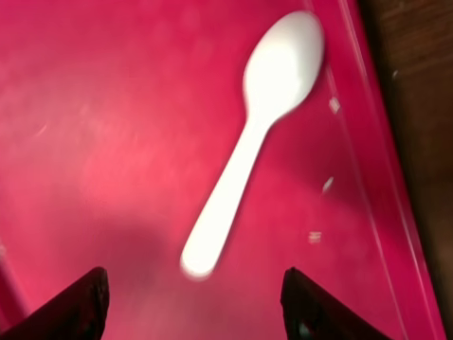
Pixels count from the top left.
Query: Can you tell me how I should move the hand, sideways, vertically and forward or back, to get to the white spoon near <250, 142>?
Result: Roughly 3.0 centimetres right, 1.4 centimetres up and 9.1 centimetres forward.
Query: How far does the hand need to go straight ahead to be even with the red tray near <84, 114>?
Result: 12.1 centimetres in the pointing direction.
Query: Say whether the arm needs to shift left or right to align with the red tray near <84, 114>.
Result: It's left for the red tray near <84, 114>.
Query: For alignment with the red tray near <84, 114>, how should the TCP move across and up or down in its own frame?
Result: The sideways and vertical offset from the gripper's axis to the red tray near <84, 114> is 7.1 centimetres left and 2.2 centimetres up.
